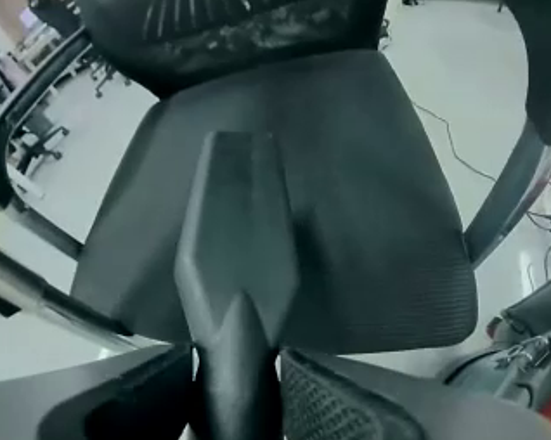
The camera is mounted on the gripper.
Is the spot at pixel column 338, row 87 more in the foreground than the spot at pixel column 335, row 236? Return a boolean.
=> false
Compute the depth of the spot at pixel column 42, row 248 in camera coordinates. (in centimeters)
=> 116.3 cm
How far from the camera would you say the spot at pixel column 449, row 82 is, in centimeters?
=> 102.8 cm
the camera and the spot at pixel column 123, row 49 less than 20 cm apart? Return a boolean.
=> false
Depth to the spot at pixel column 165, row 38, please. (in centimeters)
=> 37.4 cm
Quick one: depth of the spot at pixel column 28, row 340, in centimeters?
=> 84.6 cm
